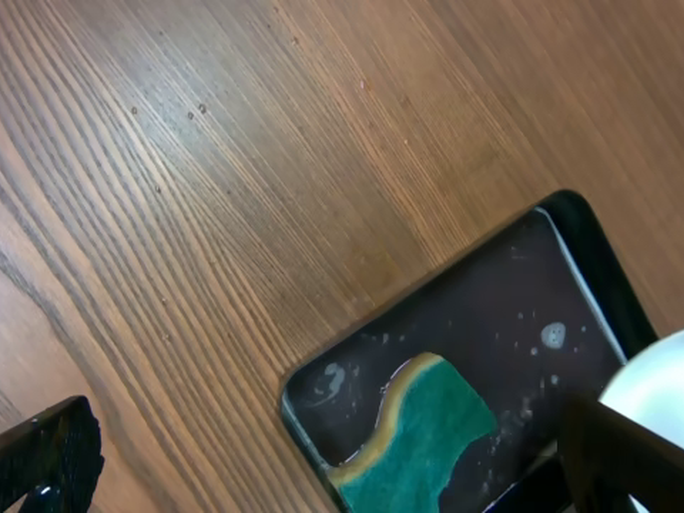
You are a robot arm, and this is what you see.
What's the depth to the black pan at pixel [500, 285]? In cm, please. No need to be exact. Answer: approximately 36 cm
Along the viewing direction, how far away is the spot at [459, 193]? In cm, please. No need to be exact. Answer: approximately 36 cm
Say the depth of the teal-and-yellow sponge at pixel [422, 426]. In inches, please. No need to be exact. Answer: approximately 12 in
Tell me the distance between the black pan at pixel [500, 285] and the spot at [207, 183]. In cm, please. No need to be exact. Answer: approximately 23 cm
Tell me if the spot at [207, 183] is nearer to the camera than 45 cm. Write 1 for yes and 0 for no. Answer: 1
